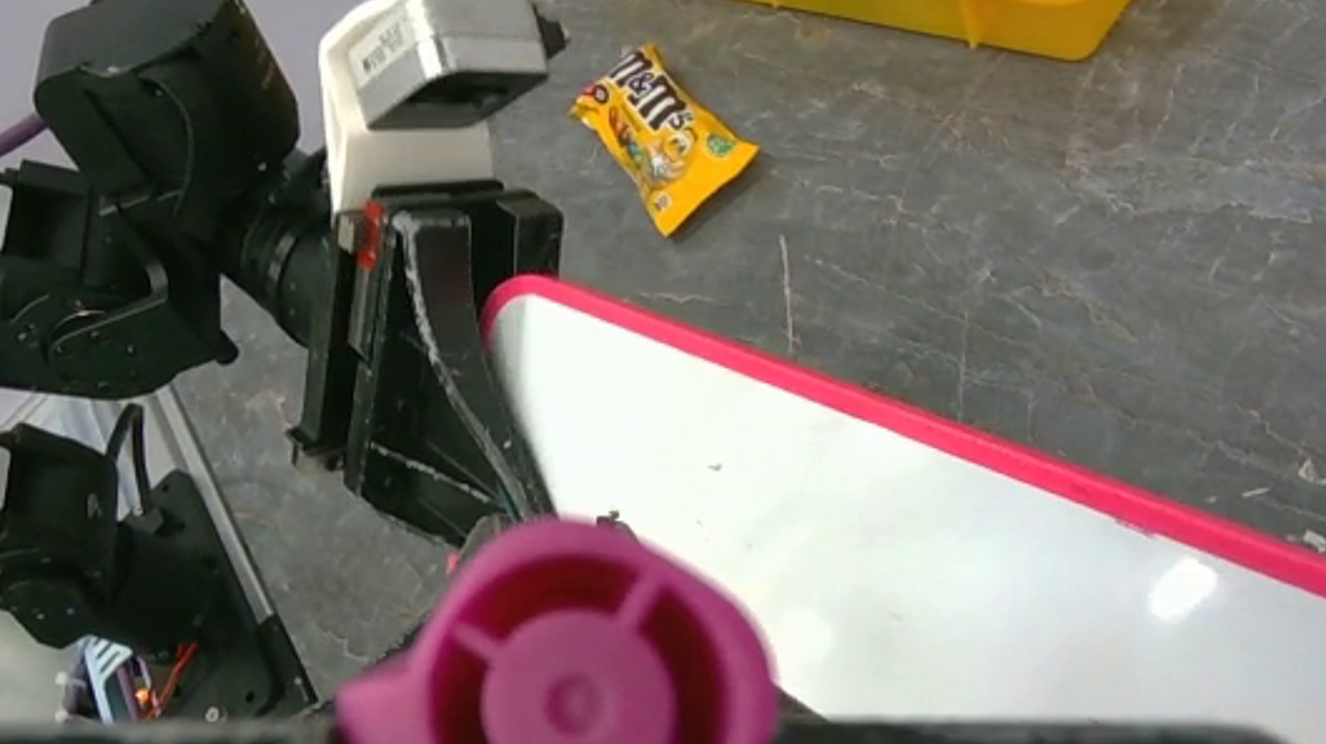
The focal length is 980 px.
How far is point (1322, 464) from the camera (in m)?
0.333
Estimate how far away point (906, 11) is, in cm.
48.8
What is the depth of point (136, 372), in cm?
36.0
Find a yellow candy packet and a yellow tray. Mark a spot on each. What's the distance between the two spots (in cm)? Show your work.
Yellow candy packet: pixel (680, 154), depth ≈ 52.4 cm
Yellow tray: pixel (1059, 11), depth ≈ 42.2 cm
Difference in the image plane ≈ 15.8 cm
Depth difference = 52.4 - 42.2 = 10.2 cm
Straight-line distance = √(difference in the image plane² + depth difference²) = √(15.8² + 10.2²) = 18.8 cm
